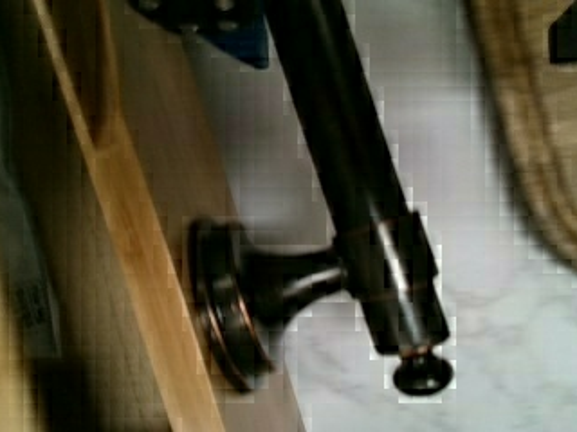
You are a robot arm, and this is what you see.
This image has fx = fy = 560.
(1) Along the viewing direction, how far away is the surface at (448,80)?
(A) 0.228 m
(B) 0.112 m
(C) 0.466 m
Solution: (A) 0.228 m
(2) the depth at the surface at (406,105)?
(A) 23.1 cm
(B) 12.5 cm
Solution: (A) 23.1 cm
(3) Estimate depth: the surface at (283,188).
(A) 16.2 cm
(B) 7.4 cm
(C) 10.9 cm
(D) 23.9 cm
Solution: (D) 23.9 cm
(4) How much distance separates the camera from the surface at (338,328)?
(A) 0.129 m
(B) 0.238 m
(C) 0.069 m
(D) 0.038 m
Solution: (B) 0.238 m
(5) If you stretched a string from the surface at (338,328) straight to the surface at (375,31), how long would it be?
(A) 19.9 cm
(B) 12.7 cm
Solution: (B) 12.7 cm
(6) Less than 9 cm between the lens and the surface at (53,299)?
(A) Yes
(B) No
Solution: (B) No
